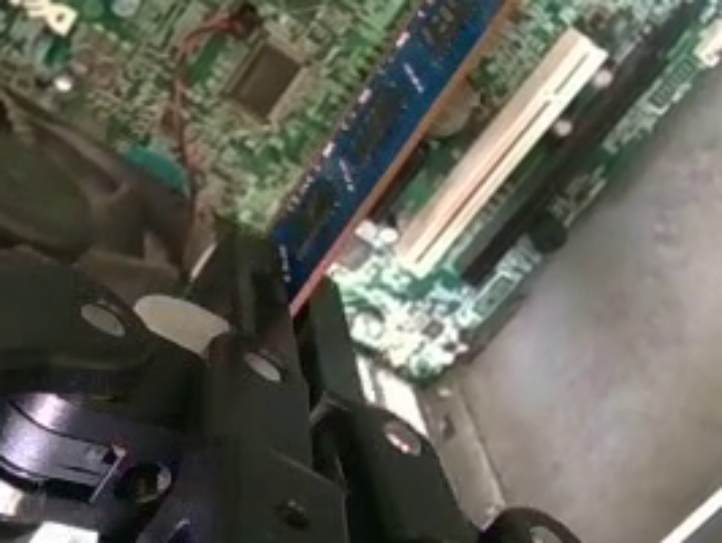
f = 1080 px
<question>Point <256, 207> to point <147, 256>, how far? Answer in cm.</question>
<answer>10.1 cm</answer>
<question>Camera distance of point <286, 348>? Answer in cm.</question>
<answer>12.8 cm</answer>
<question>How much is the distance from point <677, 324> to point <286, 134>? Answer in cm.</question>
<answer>12.6 cm</answer>
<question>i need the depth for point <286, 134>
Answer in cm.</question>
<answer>33.5 cm</answer>
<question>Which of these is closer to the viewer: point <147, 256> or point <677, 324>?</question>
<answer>point <147, 256></answer>
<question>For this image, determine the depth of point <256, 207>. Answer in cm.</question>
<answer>34.4 cm</answer>
